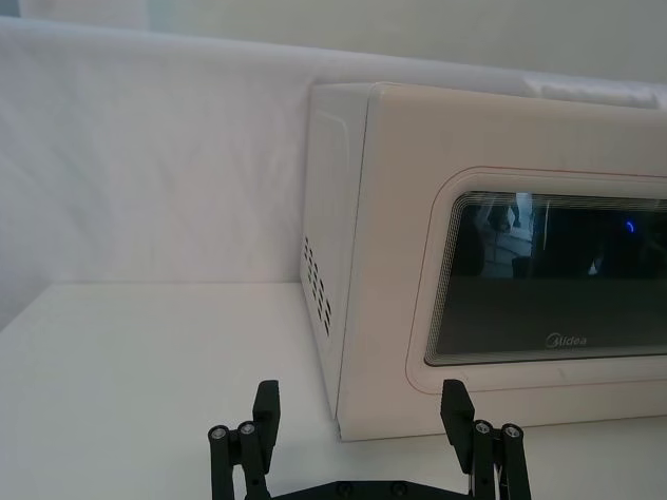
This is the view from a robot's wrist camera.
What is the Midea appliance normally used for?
It is normally used for heating or cooking food.

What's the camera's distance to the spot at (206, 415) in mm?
roughly 345 mm

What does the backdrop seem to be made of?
thin white fabric

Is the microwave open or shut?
shut

